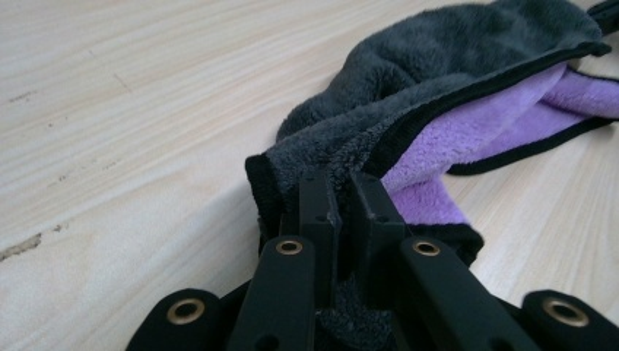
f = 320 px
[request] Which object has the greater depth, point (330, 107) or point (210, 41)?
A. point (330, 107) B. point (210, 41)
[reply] B. point (210, 41)
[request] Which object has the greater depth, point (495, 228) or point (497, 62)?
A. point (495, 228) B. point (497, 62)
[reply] B. point (497, 62)
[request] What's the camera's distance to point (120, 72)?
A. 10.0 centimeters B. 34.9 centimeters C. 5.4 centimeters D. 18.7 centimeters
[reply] D. 18.7 centimeters
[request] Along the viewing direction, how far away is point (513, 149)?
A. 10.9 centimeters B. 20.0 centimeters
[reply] B. 20.0 centimeters
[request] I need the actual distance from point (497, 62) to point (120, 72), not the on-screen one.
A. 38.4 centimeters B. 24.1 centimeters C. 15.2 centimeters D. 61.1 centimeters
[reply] B. 24.1 centimeters
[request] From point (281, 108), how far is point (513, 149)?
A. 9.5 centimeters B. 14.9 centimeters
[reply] B. 14.9 centimeters
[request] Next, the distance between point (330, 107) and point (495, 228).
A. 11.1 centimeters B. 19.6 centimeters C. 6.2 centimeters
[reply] A. 11.1 centimeters
